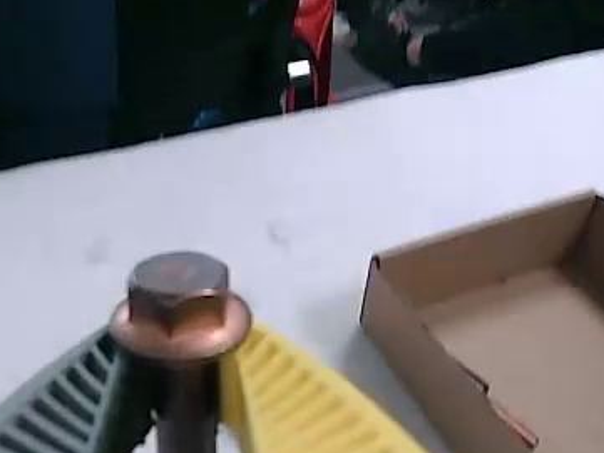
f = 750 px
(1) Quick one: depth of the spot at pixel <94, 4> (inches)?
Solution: 24.1 in
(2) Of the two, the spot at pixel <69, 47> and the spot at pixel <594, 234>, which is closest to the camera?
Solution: The spot at pixel <594, 234>
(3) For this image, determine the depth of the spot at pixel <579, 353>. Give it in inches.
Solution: 18.8 in
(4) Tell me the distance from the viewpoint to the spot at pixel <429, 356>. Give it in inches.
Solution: 15.6 in
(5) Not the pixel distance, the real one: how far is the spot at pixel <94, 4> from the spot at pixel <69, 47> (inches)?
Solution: 1.7 in
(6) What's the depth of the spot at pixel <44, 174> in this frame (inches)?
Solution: 22.7 in
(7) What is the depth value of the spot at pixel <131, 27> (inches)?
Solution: 29.1 in
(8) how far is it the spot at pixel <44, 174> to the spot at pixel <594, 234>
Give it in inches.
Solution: 15.5 in
